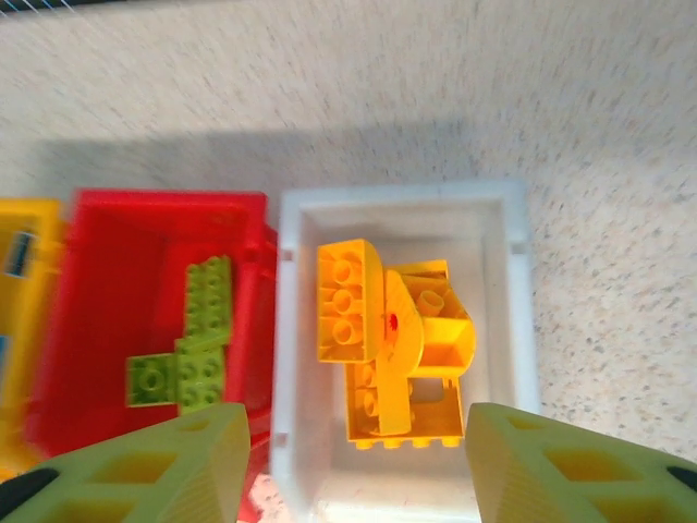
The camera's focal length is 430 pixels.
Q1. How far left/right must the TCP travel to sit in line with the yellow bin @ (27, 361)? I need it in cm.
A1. Left by 18.0 cm.

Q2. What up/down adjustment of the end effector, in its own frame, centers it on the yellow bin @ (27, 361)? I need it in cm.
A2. Down by 7.8 cm.

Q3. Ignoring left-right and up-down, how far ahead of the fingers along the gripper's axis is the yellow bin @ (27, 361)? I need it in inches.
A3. 4.6 in.

